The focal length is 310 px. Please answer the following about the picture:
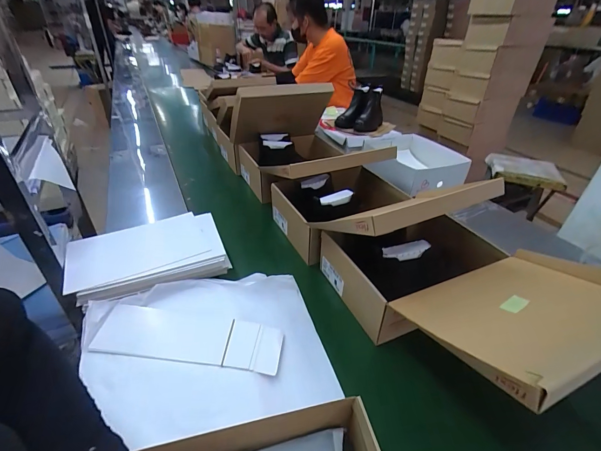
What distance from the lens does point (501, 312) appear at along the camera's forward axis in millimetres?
491

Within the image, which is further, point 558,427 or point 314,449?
point 558,427

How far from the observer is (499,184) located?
0.646m

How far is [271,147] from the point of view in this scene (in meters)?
1.120

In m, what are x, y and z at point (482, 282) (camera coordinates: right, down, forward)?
(0.339, 0.105, 0.570)

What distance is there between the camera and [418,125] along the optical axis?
2.424 metres

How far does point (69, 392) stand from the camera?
0.327m

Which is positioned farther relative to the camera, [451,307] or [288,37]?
[288,37]

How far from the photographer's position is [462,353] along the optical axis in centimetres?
39.5

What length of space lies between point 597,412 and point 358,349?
414mm

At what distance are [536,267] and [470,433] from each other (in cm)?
34.2

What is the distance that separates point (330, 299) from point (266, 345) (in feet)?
0.810

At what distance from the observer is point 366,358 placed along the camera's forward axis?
2.314 feet

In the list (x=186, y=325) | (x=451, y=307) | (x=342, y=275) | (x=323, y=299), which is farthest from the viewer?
(x=323, y=299)

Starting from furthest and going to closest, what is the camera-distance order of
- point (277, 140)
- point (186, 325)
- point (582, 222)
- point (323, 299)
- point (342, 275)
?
point (582, 222), point (277, 140), point (323, 299), point (342, 275), point (186, 325)

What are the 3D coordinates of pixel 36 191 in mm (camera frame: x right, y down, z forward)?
(-543, -70, 631)

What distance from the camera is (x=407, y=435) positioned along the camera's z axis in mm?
614

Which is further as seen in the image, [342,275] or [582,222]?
[582,222]

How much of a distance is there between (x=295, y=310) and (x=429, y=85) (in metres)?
2.065

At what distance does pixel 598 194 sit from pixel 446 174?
0.857m

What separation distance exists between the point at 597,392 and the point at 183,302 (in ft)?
2.562

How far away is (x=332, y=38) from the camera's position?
5.732 feet

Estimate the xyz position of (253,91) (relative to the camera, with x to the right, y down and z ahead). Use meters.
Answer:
(-0.152, -0.435, 0.999)
